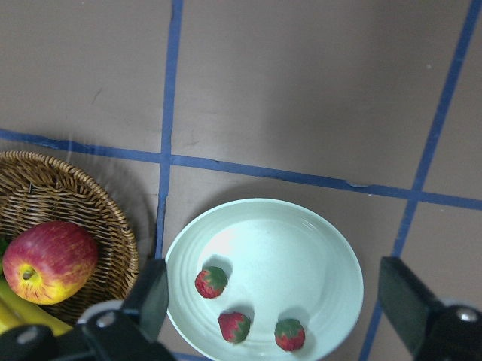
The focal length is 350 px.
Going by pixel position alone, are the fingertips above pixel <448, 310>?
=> yep
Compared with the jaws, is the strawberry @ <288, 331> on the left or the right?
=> right
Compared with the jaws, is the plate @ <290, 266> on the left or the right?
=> right
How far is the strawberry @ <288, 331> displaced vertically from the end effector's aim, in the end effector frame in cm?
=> down: 14.9 cm
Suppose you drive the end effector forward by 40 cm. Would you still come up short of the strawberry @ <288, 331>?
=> nope
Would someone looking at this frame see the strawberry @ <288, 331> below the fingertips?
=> yep
